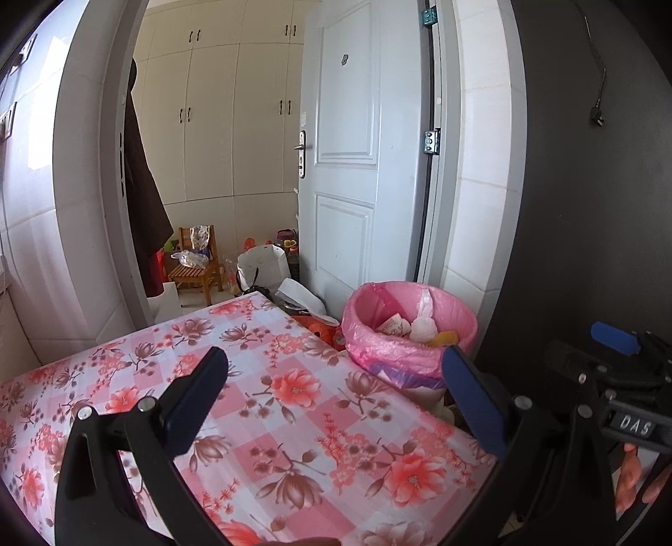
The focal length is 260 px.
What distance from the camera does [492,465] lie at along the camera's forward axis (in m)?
0.22

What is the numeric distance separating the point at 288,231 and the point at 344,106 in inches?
52.00

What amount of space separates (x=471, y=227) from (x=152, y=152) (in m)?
2.29

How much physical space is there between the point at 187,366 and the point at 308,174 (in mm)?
1295

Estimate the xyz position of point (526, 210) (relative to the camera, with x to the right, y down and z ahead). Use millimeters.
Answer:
(502, -175, 528)

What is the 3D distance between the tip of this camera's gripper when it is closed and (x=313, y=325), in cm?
117.1

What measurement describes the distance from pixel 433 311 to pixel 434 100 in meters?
0.70

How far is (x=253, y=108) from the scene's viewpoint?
5.644 ft

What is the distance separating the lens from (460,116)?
624 millimetres

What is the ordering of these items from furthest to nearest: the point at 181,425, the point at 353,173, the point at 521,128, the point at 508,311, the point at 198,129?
the point at 198,129 → the point at 353,173 → the point at 508,311 → the point at 521,128 → the point at 181,425

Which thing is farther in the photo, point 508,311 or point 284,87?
point 284,87

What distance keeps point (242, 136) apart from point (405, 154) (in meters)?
1.58

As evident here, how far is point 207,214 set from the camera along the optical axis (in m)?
1.96

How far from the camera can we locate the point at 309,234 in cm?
156.7

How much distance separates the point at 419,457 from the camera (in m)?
0.25

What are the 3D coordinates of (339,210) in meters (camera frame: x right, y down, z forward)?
(0.025, -0.325, 1.238)

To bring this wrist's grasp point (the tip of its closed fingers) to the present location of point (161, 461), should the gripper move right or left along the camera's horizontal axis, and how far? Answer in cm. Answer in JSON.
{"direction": "left", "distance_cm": 4.3}

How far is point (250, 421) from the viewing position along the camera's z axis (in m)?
0.30

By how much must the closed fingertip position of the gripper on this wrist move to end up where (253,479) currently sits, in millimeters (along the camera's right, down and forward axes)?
(-93, 198, 88)

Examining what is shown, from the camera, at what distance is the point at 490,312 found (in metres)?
0.70

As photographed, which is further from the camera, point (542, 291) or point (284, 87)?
point (284, 87)

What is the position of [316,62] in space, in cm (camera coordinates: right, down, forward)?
(-10.8, -122.3, 109.9)

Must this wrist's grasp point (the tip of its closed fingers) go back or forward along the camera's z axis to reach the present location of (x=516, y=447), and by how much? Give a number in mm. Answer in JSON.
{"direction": "back", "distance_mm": 85}

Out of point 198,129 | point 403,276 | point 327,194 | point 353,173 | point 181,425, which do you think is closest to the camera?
point 181,425

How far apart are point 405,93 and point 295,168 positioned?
1.49 metres

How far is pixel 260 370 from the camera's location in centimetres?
39.1

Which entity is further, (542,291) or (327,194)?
(327,194)
